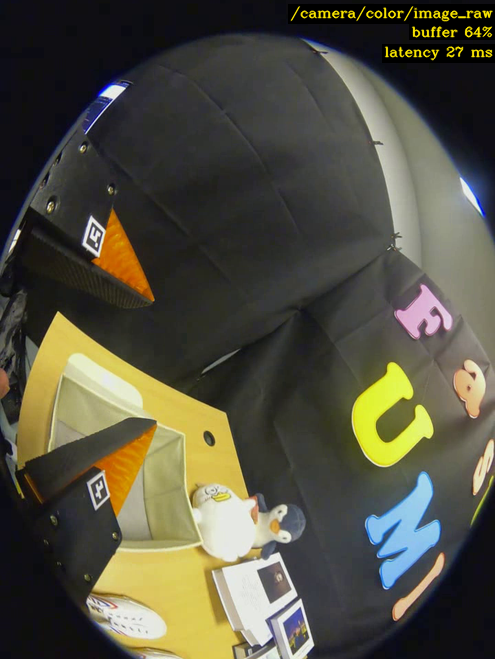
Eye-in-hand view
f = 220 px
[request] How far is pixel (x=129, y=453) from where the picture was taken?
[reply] 9.2 centimeters.
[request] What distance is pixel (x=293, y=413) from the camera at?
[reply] 79.8 centimeters.
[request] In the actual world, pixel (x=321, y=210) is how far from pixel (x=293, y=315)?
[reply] 51.8 centimeters.
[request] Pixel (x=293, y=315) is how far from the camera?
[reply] 107.0 centimeters.
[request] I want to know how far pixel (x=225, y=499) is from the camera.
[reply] 39.6 centimeters.
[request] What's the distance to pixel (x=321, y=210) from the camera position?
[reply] 81.0 centimeters.
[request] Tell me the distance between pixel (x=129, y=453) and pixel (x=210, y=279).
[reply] 78.8 centimeters.
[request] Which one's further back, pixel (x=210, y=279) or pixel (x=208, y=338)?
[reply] Pixel (x=208, y=338).
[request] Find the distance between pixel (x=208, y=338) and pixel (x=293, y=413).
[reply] 50.9 centimeters.
